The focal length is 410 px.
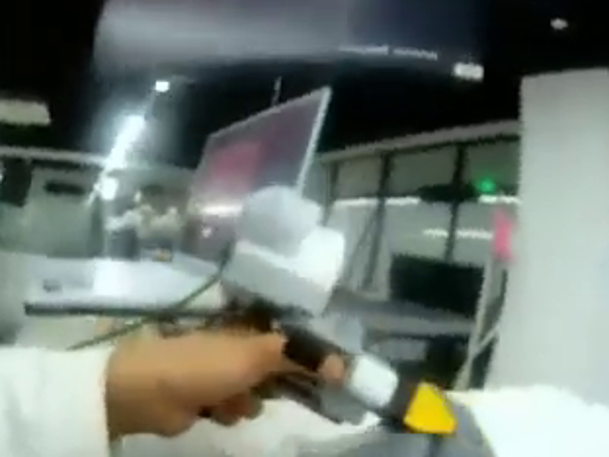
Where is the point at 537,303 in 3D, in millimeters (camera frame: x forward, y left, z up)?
(2278, -1468, -376)

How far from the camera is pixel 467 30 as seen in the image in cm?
43.7

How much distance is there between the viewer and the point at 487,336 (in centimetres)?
245.2

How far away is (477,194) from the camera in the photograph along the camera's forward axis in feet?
11.528

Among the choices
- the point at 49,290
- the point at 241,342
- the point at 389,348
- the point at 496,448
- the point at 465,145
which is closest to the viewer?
the point at 241,342

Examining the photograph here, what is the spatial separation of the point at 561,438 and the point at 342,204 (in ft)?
14.438

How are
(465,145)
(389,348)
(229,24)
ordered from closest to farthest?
(229,24) < (389,348) < (465,145)

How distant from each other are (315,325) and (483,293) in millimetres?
2600

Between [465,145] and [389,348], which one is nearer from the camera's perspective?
[389,348]

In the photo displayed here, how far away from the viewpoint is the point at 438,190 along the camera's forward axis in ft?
12.679

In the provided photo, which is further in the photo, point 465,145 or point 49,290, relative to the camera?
point 465,145

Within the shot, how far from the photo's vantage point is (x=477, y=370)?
2.476 metres

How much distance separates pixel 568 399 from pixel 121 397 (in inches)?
37.79

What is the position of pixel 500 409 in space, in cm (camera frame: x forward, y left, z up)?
(61.8, -35.4, -28.8)

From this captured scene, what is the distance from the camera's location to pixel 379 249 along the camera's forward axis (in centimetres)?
431.1

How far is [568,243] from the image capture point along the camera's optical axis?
86.87 inches

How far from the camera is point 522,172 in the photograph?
253.5 centimetres

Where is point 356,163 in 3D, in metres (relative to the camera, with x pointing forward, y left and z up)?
(4.793, -0.607, 0.773)

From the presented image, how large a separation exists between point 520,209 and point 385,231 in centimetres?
188.9

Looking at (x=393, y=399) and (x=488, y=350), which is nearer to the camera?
(x=393, y=399)

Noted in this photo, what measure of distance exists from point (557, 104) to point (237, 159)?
8.834 feet

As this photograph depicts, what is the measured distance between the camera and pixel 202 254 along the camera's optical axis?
1.921 ft

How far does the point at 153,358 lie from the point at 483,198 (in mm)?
3679
